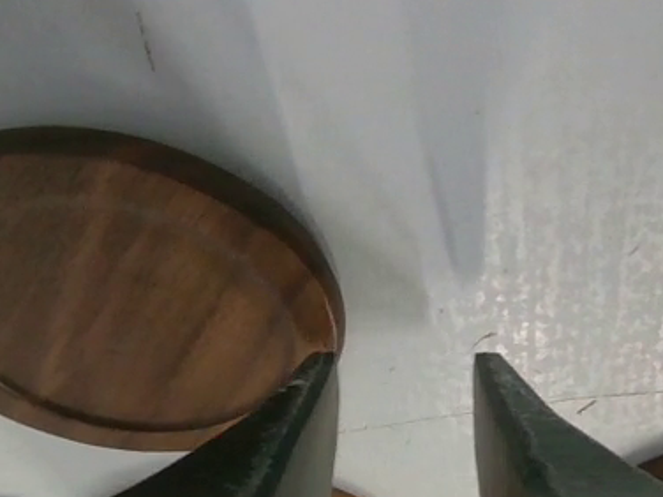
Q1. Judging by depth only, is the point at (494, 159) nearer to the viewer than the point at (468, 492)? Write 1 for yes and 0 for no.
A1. 1

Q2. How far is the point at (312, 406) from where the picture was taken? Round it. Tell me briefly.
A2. 11 centimeters, roughly.

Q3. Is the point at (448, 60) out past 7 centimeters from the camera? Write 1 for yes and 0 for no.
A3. 1

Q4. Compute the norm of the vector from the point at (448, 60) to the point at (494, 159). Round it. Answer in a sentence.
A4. They're about 2 centimeters apart.

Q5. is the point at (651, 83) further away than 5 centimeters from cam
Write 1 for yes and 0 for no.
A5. 1

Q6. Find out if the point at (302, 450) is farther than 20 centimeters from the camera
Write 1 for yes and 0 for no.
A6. 0

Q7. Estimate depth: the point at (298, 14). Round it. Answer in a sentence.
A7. The point at (298, 14) sits about 11 centimeters away.

